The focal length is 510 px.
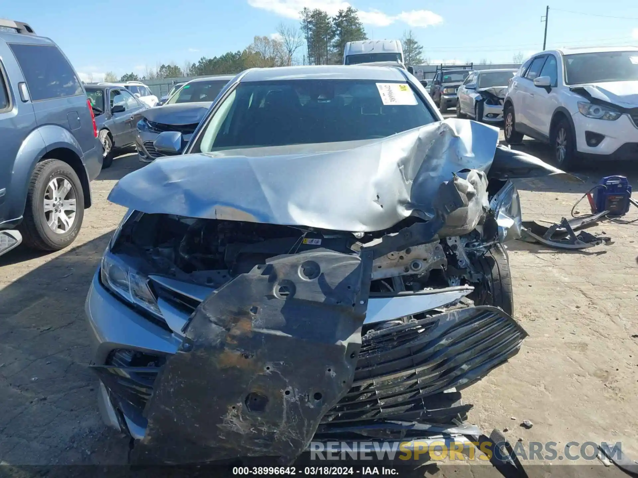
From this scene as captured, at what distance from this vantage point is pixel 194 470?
2262 millimetres

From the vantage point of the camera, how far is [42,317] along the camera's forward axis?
3.69 metres

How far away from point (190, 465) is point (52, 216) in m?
3.89

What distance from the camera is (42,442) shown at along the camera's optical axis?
8.02ft

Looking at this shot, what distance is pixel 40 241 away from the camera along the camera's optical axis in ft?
16.0

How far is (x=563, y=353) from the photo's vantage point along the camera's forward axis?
10.1 ft

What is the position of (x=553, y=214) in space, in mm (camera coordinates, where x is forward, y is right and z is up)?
(5922, 2738, 285)

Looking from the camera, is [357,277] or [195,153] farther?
[195,153]

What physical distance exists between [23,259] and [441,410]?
14.7ft

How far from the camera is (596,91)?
7223 mm

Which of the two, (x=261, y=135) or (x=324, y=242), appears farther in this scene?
(x=261, y=135)

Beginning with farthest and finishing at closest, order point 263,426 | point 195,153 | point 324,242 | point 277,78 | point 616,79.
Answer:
point 616,79 > point 277,78 > point 195,153 > point 324,242 > point 263,426

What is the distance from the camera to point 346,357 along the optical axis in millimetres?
1638

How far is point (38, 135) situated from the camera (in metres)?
4.80

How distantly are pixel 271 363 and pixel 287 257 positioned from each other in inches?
15.0

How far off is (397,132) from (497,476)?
2036 millimetres

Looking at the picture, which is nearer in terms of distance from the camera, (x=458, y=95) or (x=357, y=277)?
(x=357, y=277)

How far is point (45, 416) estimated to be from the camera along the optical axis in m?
2.63

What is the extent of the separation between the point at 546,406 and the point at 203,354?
190cm

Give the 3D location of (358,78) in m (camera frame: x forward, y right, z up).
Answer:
(3.73, 0.29, 1.18)

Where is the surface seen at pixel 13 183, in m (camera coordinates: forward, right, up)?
(4.48, -2.70, 0.49)

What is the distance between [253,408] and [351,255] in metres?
0.63

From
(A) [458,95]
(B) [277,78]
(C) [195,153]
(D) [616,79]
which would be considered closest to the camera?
(C) [195,153]
